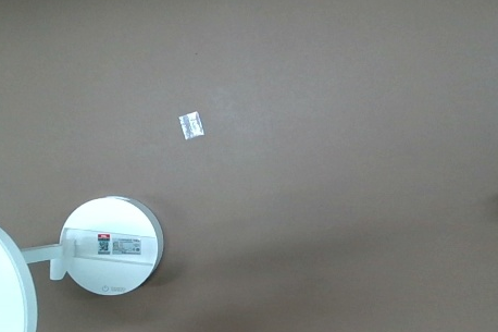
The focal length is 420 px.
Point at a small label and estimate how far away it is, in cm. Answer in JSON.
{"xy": [129, 247], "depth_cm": 50.4}
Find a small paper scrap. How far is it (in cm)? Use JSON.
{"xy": [191, 125], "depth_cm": 52.5}
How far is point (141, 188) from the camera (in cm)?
53.0
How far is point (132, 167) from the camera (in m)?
0.528
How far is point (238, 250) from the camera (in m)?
0.536
